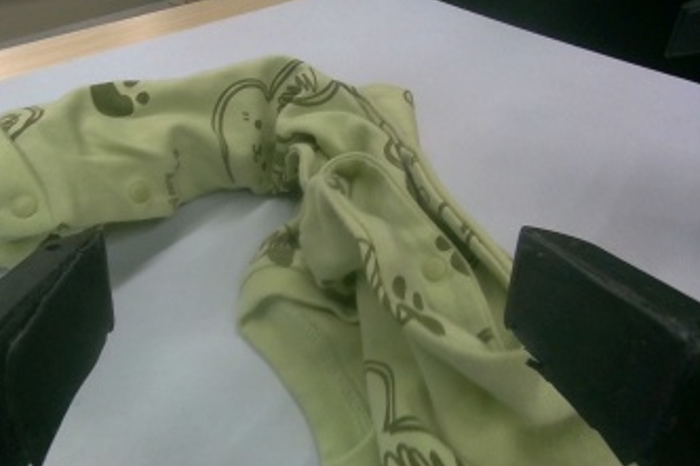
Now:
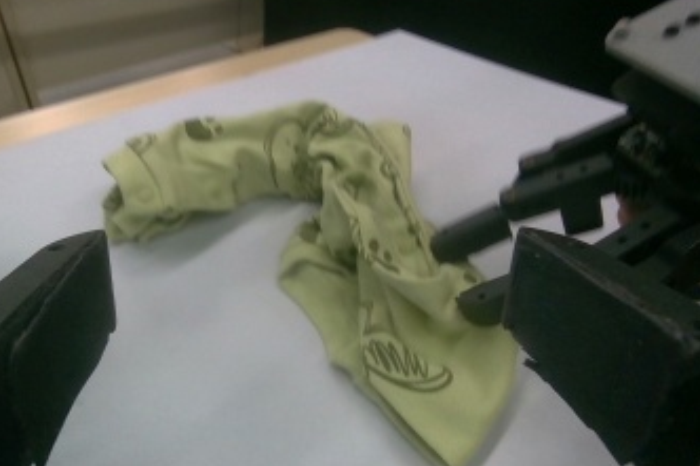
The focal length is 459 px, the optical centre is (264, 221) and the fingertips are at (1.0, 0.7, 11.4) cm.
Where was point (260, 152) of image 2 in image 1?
[206, 131]
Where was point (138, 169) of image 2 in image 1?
[11, 164]
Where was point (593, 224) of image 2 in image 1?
out of view
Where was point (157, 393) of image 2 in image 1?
out of view
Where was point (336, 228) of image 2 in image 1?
[328, 250]
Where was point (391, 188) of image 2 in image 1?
[404, 180]
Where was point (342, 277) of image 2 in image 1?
[333, 318]
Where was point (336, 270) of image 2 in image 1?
[323, 308]
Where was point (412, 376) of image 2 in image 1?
out of view
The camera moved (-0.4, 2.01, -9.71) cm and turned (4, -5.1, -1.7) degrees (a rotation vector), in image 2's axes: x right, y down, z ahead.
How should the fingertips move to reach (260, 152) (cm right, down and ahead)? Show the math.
Same point in image 1: (206, 131)
Lens distortion: small
Without the rotation = (206, 131) rotated by (-4, 5.1, 1.7) degrees = (250, 163)
Parallax in y = 163 − 152 = 11 px
Pixels from centre = 163 − 221 = -58 px
Depth = (focal length × move down − pixels from centre × move ahead) ÷ parallax = (459 × 2.01 − (-58) × (-9.71)) ÷ 11 = (922.59 − 563.18) ÷ 11 = 359.41 ÷ 11 = 32.7 cm
Right of the camera = (x − centre x) × depth ÷ focal length = (260 − 264) × 32.7 ÷ 459 = -0.3 cm
Down from the camera = (y − centre y) × depth ÷ focal length = (152 − 221) × 32.7 ÷ 459 = -4.9 cm
Offset = (right, down, depth) − fingertips = (-0.3, -4.9, 32.7) − (1.0, 0.7, 11.4) = (-1.3, -5.6, 21.3) cm
Between the fingers? no
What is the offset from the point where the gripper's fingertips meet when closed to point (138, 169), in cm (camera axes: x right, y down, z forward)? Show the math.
Same point in image 1: (11, 164)
Lens distortion: small
Without the rotation = (11, 164) rotated by (-4, 5.1, 1.7) degrees = (65, 192)
Parallax in x = 65 − 138 = -73 px
Pixels from centre = 65 − 264 = -199 px
Depth = (focal length × move right − pixels from centre × move ahead) ÷ parallax = (459 × (-0.4) − (-199) × (-9.71)) ÷ (-73) = (-183.6 − 1932.29) ÷ (-73) = -2115.89 ÷ (-73) = 29.0 cm
Right of the camera = (x − centre x) × depth ÷ focal length = (138 − 264) × 29.0 ÷ 459 = -8.0 cm
Down from the camera = (y − centre y) × depth ÷ focal length = (169 − 221) × 29.0 ÷ 459 = -3.3 cm
Offset = (right, down, depth) − fingertips = (-8.0, -3.3, 29.0) − (1.0, 0.7, 11.4) = (-9.0, -4.0, 17.6) cm
Between the fingers? no
